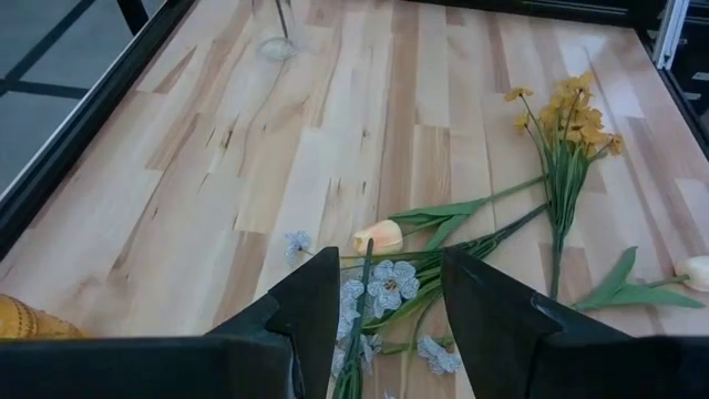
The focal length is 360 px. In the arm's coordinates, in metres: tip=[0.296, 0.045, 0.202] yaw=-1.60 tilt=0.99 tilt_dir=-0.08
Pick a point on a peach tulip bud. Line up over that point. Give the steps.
Peach tulip bud: at (382, 232)
Spot straight below the gripper: (355, 386)
Offset right in the image ≈ 0.023 m
Offset up in the image ≈ 0.124 m
Image right, in the arm's axes = (cos(yaw), sin(yaw)) = (cos(-1.60), sin(-1.60)) = (-0.029, -1.000)
Image up, in the arm's axes = (-sin(yaw), cos(yaw)) = (1.000, -0.029)
Move = offset right · image right + offset up · image up = 0.023 · (-0.029, -1.000) + 0.124 · (1.000, -0.029) = (0.123, -0.027) m
Goal = tip + move = (0.296, 0.045) + (0.123, -0.027) = (0.419, 0.018) m
Length of the move = √(0.123² + (-0.027)²) = 0.126 m
Lined up before the move (within 0.02 m)? 0.126 ≥ 0.02, so no
